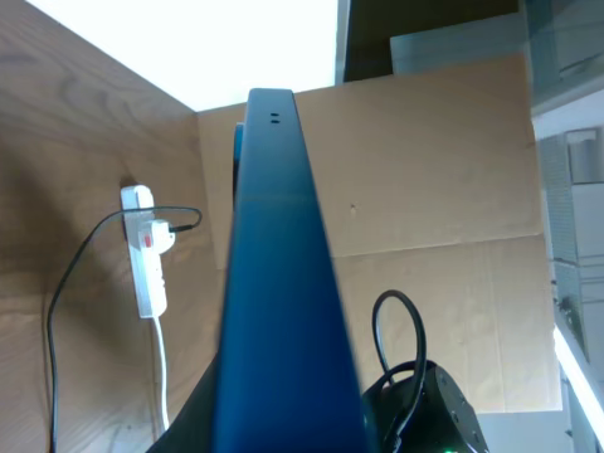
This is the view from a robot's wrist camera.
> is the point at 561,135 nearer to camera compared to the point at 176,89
no
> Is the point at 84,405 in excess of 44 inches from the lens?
no
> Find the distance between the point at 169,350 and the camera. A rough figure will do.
The point at 169,350 sits about 28 inches away.
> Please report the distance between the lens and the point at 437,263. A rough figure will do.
Approximately 39 inches.
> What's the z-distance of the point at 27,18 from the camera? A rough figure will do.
Somewhere near 17 inches.
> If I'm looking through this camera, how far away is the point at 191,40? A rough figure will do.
The camera is 26 inches from the point at 191,40.
